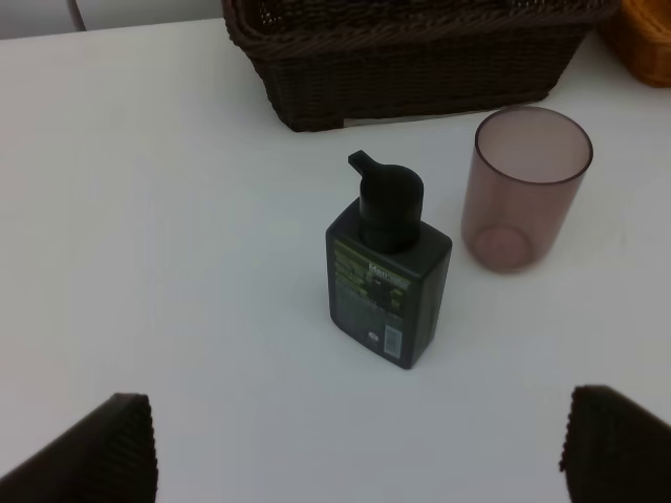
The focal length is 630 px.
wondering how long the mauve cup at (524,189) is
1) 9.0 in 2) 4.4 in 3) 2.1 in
2
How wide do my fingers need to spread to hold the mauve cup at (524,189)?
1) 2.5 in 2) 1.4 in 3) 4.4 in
1
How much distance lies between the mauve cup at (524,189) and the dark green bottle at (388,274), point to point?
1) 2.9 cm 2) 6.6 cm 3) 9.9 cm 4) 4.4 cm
3
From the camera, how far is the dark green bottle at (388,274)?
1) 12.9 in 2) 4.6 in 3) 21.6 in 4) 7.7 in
1
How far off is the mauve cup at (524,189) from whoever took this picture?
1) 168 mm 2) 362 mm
2
